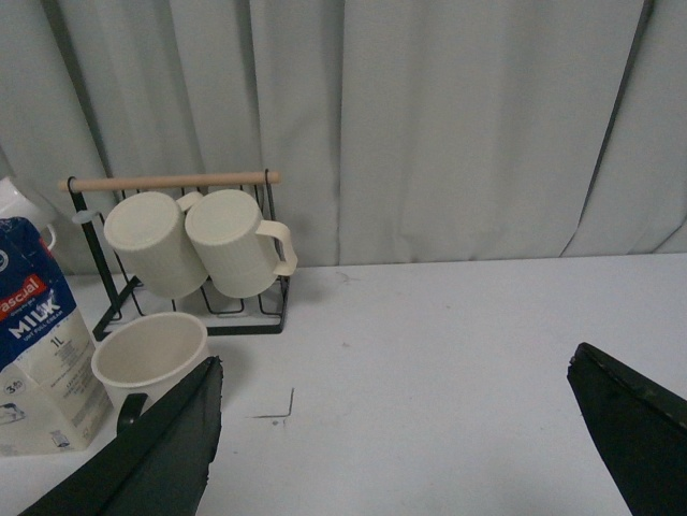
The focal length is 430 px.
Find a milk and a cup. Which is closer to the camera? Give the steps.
Milk: at (42, 345), depth ≈ 33.6 cm
Cup: at (150, 356), depth ≈ 41.5 cm
Compare the depths: 33.6 < 41.5
Closer: milk
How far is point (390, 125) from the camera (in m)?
0.490
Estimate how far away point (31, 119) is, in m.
0.484
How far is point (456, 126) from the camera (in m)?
0.500
